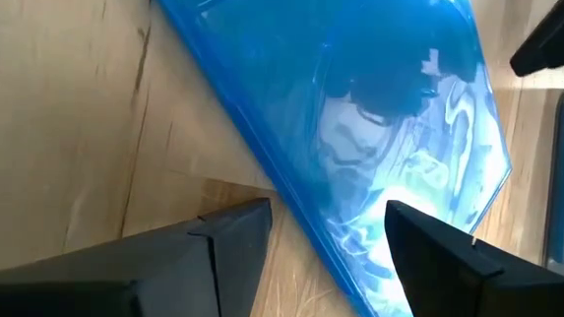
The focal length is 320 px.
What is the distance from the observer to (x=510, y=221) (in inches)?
8.66

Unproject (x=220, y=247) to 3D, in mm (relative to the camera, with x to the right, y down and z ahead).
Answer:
(-13, 19, 69)

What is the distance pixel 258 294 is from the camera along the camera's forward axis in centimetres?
11.5

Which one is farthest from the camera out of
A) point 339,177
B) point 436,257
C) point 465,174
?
point 465,174

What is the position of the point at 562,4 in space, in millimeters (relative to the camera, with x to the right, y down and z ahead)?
(114, -62, 122)

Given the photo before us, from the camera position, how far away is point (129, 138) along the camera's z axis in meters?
0.09

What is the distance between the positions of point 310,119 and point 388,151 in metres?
0.04

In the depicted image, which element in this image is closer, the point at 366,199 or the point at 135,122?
the point at 135,122

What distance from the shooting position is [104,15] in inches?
3.35

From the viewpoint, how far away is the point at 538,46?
131 mm

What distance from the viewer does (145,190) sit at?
94 mm

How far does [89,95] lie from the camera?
0.280ft

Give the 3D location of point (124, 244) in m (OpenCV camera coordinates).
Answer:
(-0.030, 0.016, 0.062)

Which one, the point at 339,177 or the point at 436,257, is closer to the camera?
the point at 436,257

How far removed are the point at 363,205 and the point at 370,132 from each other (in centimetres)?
3.1

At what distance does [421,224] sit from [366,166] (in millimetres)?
54

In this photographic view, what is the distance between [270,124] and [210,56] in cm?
2.9

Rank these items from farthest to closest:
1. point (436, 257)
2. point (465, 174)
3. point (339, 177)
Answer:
point (465, 174) → point (339, 177) → point (436, 257)

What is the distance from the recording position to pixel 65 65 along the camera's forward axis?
82mm

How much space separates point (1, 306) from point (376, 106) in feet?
0.41

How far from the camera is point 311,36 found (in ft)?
0.37

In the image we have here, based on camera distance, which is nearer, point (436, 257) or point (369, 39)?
point (436, 257)

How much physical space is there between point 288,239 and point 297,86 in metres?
0.06
